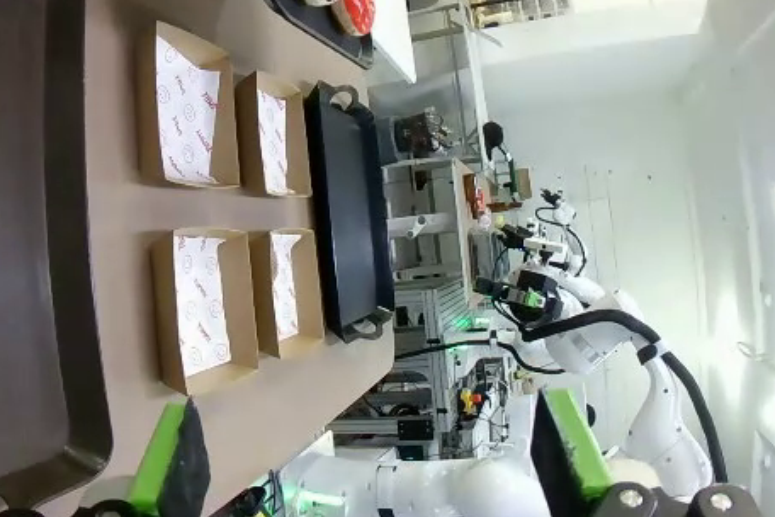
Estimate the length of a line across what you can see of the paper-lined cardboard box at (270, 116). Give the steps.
Physical span ≈ 14.8 cm
Opposite edges: (267, 74), (277, 195)
Span in pixels = √((277 - 267)² + (195 - 74)²) = 121 px
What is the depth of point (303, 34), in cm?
91.2
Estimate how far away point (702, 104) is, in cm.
385.0
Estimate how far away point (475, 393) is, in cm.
263.4
